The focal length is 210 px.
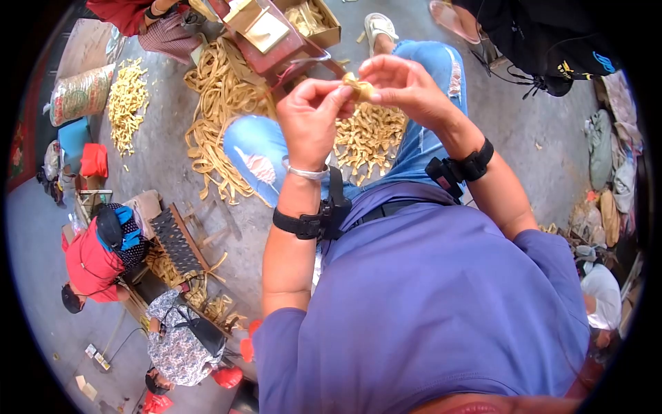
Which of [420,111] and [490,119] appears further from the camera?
[490,119]

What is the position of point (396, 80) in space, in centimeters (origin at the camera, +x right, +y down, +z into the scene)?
(8.7, -15.7, 22.7)

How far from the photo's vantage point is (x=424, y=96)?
203mm

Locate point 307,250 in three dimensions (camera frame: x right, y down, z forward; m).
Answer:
(-0.029, 0.065, 0.284)

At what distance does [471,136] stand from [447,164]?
6.0cm

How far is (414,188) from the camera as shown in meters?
0.359

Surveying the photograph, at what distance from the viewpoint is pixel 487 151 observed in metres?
0.216

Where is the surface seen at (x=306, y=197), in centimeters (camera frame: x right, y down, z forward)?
(-2.6, -0.7, 25.3)

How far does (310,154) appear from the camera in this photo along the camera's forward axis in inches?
8.77

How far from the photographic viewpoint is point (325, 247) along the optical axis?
0.405m

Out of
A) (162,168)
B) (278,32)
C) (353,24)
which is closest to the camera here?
(278,32)

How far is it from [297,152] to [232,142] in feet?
0.664

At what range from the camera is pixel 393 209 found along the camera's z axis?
0.339m

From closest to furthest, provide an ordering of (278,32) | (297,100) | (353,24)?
(297,100)
(278,32)
(353,24)

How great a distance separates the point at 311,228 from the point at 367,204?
13.1 centimetres

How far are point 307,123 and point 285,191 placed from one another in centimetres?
8.6

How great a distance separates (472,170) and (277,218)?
0.272 meters

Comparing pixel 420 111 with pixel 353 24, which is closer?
pixel 420 111

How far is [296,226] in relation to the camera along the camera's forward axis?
0.866ft

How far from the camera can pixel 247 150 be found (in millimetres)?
356

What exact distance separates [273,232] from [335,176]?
0.235m

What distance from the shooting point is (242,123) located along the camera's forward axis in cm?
36.0
